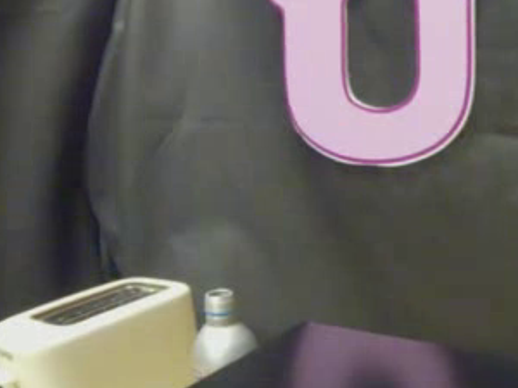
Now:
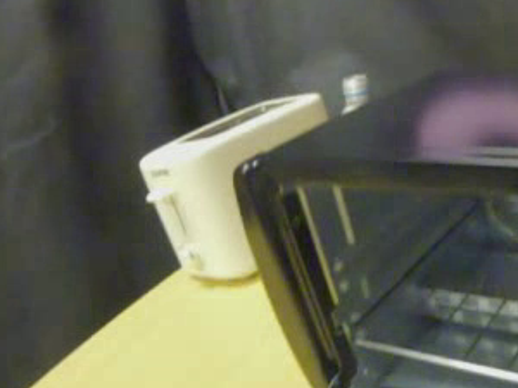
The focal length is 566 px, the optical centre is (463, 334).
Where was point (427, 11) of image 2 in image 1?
[322, 197]
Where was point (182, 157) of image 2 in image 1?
[29, 344]
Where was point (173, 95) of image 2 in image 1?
[50, 236]
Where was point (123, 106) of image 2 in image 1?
out of view
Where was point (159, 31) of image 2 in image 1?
[51, 160]
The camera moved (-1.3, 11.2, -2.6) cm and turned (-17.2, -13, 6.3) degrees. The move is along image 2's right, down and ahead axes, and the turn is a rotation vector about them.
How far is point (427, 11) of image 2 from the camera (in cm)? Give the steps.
Match in image 1: (322, 197)
Lens distortion: too large to triangulate
Depth by eye ≈ 61.3 cm
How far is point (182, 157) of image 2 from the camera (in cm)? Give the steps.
Match in image 1: (29, 344)
Lens distortion: too large to triangulate
Depth by eye ≈ 45.6 cm
